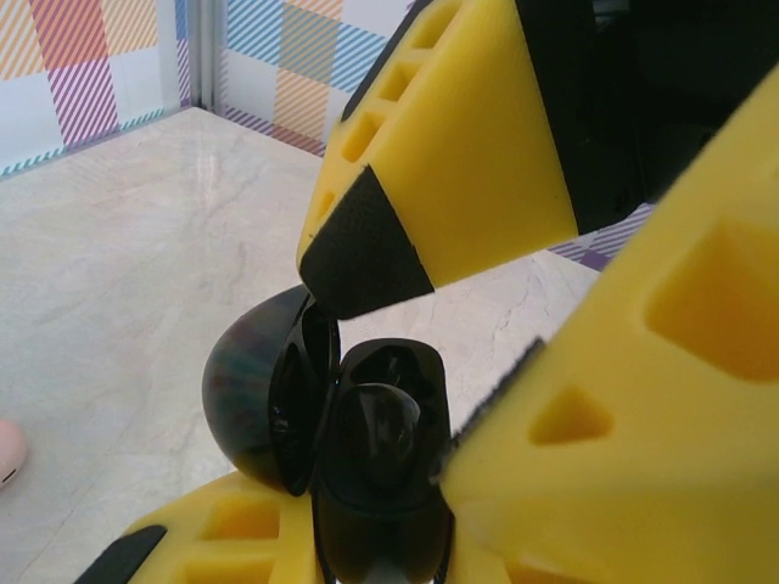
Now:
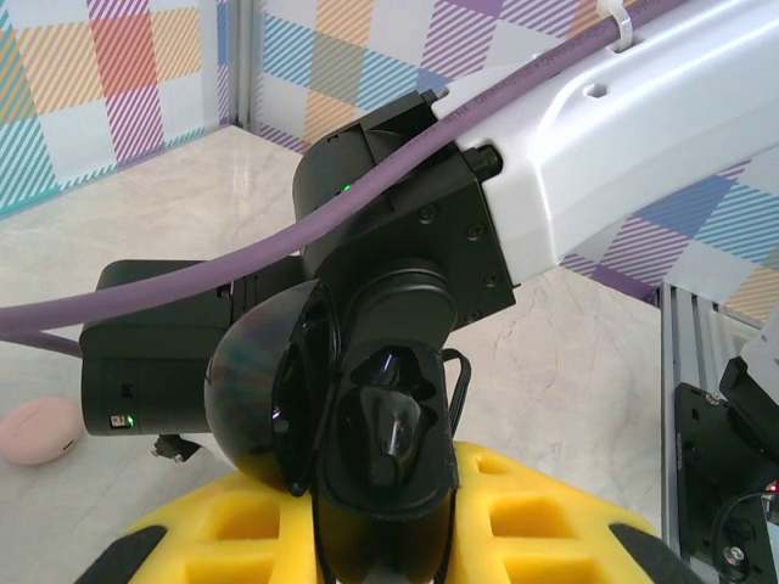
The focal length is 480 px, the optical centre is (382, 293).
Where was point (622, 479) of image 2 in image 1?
hidden
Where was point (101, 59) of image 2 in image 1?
[40, 25]
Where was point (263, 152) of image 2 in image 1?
[230, 136]
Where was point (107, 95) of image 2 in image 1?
[50, 68]
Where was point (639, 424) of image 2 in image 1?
hidden
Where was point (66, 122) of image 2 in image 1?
[0, 97]
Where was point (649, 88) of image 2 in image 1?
out of view
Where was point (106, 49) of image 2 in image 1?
[46, 13]
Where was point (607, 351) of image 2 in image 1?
hidden
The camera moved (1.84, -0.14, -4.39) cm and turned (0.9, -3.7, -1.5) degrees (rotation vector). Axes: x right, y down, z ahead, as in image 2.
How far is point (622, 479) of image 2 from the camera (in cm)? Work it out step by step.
Match in image 1: hidden, so can't triangulate
Estimated depth ≈ 42.0 cm
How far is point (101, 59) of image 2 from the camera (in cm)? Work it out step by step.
Match in image 1: (40, 25)
Lens distortion: small
With the camera's turn undone = (40, 25) rotated by (-0.9, 3.7, 1.5) degrees = (94, 38)
Parallax in y = 38 − 59 = -21 px
Pixels from centre = 38 − 293 = -255 px
Depth = (focal length × move down − pixels from centre × move ahead) / parallax = (480 × (-0.14) − (-255) × (-4.39)) / (-21) = (-67.2 − 1119.45) / (-21) = -1186.65 / (-21) = 56.5 cm
